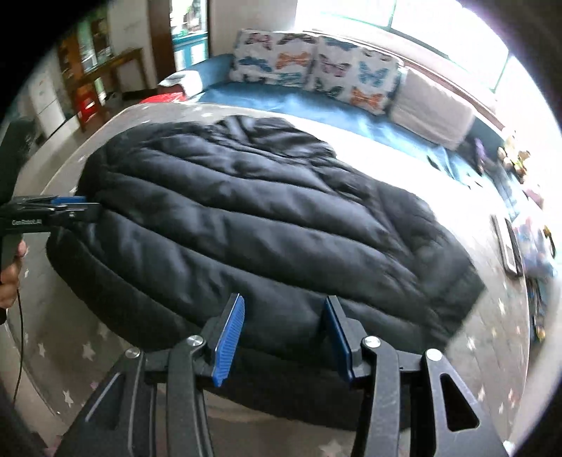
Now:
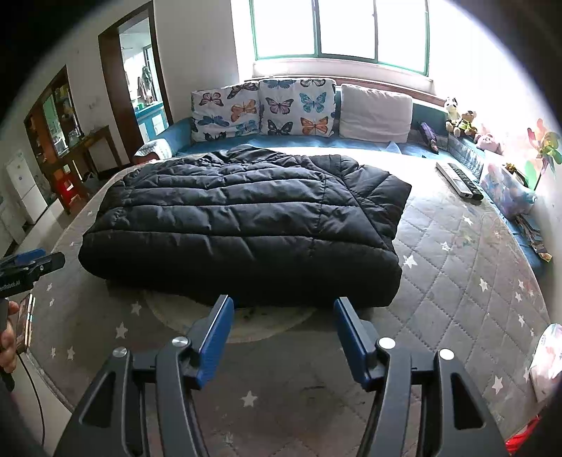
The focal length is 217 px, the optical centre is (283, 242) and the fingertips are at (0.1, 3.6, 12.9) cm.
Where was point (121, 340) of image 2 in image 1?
[88, 360]
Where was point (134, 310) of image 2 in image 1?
[101, 332]
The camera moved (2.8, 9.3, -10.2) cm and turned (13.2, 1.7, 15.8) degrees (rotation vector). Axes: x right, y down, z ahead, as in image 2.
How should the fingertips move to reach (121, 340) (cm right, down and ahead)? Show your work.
Same point in image 1: (88, 360)
Lens distortion: too large to triangulate
Estimated depth ≈ 19.8 cm
Right of the camera ≈ -20.8 cm
Down from the camera ≈ 12.6 cm
Offset = (right, down, depth) - fingertips = (-20.8, 12.6, 19.8) - (0.1, 3.6, 12.9) = (-20.9, 9.0, 6.9) cm
Is that point where the fingertips would close? no
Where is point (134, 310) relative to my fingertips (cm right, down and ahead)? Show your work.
Same point in image 1: (101, 332)
Lens distortion: too large to triangulate
Estimated depth ≈ 22.9 cm
Right of the camera ≈ -19.9 cm
Down from the camera ≈ 9.0 cm
Offset = (right, down, depth) - fingertips = (-19.9, 9.0, 22.9) - (0.1, 3.6, 12.9) = (-20.0, 5.4, 10.0) cm
Is that point where the fingertips would close? no
